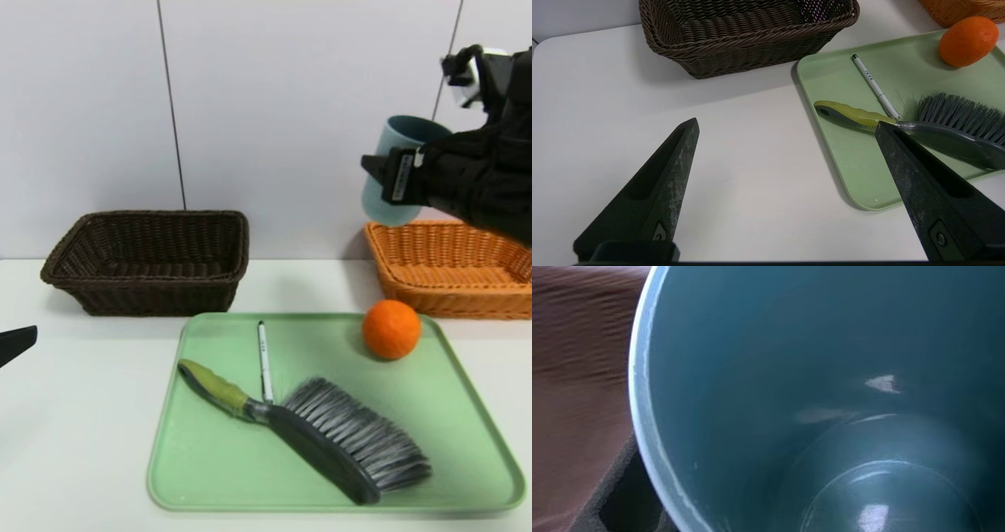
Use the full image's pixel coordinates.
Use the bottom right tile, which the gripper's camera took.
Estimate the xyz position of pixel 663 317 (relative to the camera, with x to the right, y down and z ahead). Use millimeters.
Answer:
(-13, -11, 79)

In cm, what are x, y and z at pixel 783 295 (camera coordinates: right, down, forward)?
(0.3, -1.9, 10.8)

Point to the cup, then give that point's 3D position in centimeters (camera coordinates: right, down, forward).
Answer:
(938,383), at (4.1, -0.4, 14.1)

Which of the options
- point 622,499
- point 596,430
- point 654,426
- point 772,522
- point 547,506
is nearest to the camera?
point 654,426

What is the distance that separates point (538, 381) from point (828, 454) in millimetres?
403

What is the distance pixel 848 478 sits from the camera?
0.158 m

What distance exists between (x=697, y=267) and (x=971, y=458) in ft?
0.308

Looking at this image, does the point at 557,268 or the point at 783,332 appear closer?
the point at 783,332

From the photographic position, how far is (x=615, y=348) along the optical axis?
462 mm

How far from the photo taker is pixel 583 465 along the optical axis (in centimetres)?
44.4

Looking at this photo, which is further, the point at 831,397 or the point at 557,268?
the point at 557,268

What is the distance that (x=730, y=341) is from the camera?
0.102 meters

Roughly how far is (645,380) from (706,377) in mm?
25

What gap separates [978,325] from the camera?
119 millimetres

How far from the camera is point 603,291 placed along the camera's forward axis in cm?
42.0

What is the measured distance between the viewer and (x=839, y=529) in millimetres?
152

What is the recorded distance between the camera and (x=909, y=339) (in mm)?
130
